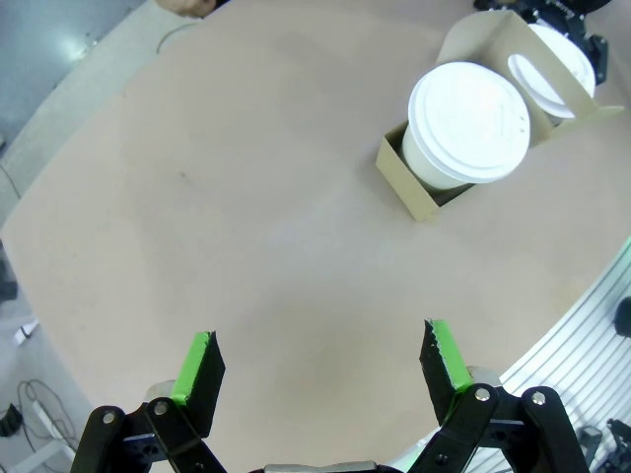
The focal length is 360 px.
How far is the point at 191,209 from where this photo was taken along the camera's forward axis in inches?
15.85

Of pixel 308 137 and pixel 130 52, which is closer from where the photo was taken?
pixel 308 137

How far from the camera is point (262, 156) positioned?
0.400 m

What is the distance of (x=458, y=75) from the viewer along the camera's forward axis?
220mm

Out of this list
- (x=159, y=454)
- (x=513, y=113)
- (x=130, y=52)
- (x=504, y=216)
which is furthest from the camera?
(x=130, y=52)

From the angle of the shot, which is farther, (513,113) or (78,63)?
(78,63)

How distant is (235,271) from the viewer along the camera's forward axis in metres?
0.400

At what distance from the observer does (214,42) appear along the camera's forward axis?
0.405 meters

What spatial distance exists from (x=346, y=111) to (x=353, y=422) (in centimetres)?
36.9

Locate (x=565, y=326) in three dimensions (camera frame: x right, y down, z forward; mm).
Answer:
(448, 152, 517)

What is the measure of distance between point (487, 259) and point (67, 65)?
1944 millimetres

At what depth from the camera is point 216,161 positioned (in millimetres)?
402

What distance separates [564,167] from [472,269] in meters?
0.196

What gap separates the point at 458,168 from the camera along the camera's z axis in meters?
0.223

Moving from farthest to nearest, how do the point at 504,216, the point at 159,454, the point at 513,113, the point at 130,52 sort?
the point at 130,52, the point at 504,216, the point at 513,113, the point at 159,454

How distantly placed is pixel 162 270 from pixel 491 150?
1.211 ft

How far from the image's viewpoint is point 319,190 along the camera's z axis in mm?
397

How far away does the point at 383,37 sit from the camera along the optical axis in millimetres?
396

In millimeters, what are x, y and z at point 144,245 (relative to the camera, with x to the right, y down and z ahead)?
(-209, 5, 404)

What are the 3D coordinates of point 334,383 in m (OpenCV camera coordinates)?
(0.023, 0.165, 0.393)

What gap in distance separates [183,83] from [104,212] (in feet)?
0.642

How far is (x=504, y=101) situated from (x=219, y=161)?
30.9 centimetres
